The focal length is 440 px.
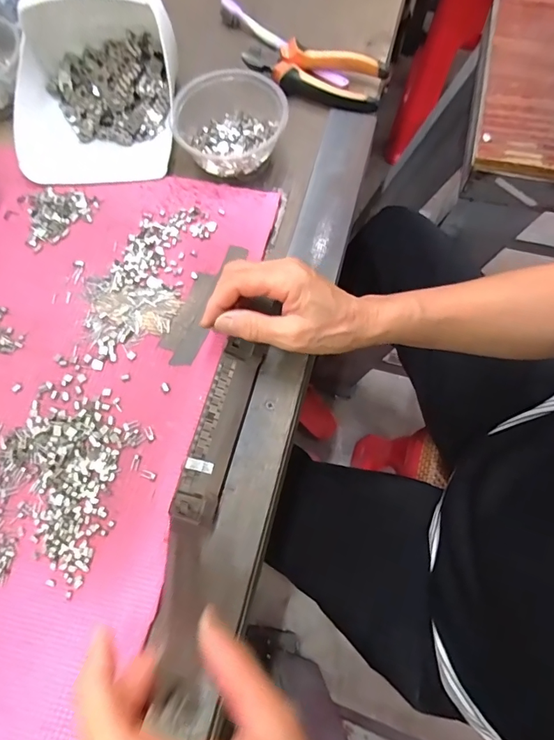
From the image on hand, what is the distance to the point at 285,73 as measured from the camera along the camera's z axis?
0.461 meters

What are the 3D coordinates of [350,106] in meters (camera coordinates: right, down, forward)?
(0.075, -0.272, 0.456)

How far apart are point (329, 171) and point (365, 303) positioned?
0.173m

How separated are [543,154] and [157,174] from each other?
41.2cm

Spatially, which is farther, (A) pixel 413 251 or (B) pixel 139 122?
(A) pixel 413 251

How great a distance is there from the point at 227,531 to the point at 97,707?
0.586ft

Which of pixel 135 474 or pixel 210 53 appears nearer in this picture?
pixel 135 474

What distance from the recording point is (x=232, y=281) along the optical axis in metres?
0.325

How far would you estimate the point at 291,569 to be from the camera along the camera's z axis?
55.7 cm

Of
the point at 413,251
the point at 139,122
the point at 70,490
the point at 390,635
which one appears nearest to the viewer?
the point at 70,490

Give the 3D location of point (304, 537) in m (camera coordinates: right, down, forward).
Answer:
(0.036, 0.218, 0.576)

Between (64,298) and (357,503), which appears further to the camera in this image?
(357,503)

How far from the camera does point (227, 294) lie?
0.327 m

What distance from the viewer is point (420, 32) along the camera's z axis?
136.7 cm

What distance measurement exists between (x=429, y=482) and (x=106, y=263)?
1.529ft

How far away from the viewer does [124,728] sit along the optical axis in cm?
16.0

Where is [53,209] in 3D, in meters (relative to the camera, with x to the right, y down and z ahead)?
(-0.213, -0.152, 0.421)

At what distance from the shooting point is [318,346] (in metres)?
0.333

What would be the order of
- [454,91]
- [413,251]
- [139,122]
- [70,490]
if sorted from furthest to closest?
[454,91], [413,251], [139,122], [70,490]

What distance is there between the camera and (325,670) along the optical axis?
91.0 cm

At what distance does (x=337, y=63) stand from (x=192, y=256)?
26.5cm

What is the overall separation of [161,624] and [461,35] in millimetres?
1550

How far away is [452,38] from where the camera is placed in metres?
1.276
